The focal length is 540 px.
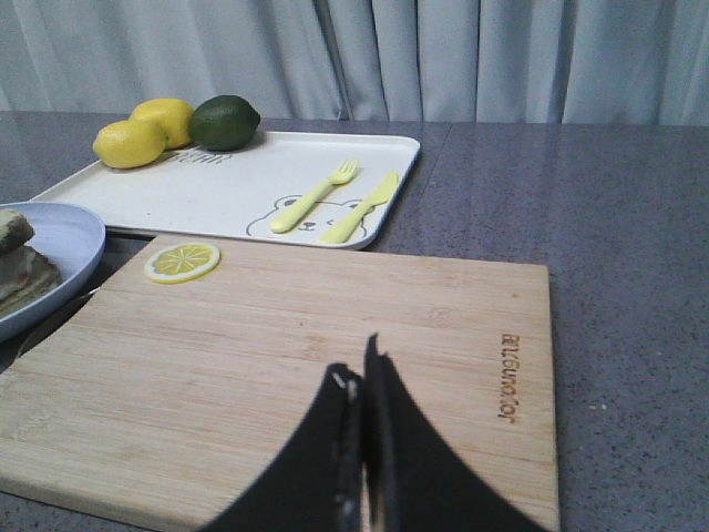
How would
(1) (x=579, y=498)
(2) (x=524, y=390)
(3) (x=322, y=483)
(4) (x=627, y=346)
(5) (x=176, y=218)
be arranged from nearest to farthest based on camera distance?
(3) (x=322, y=483), (1) (x=579, y=498), (2) (x=524, y=390), (4) (x=627, y=346), (5) (x=176, y=218)

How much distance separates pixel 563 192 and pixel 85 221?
1.492ft

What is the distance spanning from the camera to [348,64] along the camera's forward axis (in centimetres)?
74.0

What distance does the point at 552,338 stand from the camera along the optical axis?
0.360 metres

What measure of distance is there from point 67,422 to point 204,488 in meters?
0.099

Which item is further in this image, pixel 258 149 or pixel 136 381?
pixel 258 149

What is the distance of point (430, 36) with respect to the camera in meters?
0.693

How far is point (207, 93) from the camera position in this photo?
837 millimetres

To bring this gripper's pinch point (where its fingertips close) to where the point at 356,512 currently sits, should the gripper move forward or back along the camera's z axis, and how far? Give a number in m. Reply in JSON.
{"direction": "back", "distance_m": 0.047}

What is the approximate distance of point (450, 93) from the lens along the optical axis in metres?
0.728

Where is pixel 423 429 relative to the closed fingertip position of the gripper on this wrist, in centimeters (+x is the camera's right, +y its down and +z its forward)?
(0.8, -0.5, -3.2)

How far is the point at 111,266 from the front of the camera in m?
0.480

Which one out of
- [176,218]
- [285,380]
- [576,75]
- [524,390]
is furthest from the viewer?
[576,75]

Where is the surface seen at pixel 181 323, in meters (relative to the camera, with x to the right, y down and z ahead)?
(-0.117, 0.048, 0.376)

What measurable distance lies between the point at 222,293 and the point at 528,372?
220 millimetres

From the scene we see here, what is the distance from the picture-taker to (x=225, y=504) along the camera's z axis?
25.5 centimetres

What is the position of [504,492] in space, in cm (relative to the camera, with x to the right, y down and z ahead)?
(7.0, 10.9, 25.0)

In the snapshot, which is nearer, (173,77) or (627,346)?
(627,346)

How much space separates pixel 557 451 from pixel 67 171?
2.101 ft

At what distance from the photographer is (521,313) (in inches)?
14.07

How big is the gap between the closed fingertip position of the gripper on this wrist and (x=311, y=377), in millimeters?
211

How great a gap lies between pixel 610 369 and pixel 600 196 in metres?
0.248

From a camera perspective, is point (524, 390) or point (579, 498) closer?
point (579, 498)

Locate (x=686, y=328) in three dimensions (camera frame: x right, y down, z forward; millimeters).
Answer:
(220, 49, 361)

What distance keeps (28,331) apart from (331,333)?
231 mm

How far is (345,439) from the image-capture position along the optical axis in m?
0.083

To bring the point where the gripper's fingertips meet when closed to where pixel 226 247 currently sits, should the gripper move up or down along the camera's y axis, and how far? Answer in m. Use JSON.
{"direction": "up", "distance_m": 0.037}
